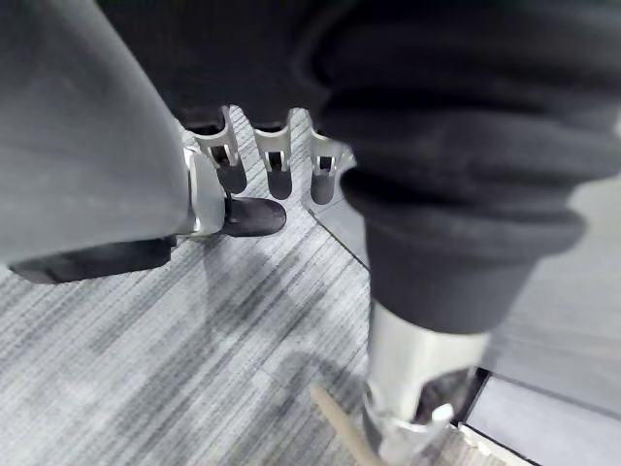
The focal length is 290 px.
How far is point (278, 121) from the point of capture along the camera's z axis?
0.083 m

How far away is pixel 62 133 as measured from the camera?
0.111 metres

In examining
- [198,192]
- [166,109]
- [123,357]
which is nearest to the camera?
[166,109]

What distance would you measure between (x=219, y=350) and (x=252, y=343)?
0.056m

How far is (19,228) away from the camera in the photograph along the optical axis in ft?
0.412

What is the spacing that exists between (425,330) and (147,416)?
56.7 cm

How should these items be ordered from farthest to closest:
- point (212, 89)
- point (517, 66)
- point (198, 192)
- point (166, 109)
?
1. point (198, 192)
2. point (166, 109)
3. point (212, 89)
4. point (517, 66)

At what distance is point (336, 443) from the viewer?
52.6cm

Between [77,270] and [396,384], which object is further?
[77,270]

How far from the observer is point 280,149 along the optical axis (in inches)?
5.57

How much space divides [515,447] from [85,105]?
2.212ft

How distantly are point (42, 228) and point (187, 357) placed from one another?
1.384 ft

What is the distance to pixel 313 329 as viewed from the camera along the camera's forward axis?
0.543 m

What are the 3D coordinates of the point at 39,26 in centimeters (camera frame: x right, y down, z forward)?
(-8.5, -6.6, 8.8)

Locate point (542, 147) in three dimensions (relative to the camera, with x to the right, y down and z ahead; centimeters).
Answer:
(3.2, -1.3, 4.1)

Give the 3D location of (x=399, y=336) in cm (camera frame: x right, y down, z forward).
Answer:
(2.0, 2.4, 7.2)

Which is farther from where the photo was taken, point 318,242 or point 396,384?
point 318,242

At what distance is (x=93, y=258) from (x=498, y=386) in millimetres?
671

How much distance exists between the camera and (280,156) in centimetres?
15.1

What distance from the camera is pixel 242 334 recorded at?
1.679 ft

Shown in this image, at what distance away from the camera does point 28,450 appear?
0.430 metres

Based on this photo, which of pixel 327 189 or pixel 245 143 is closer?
pixel 327 189

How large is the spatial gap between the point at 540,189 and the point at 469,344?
40 mm
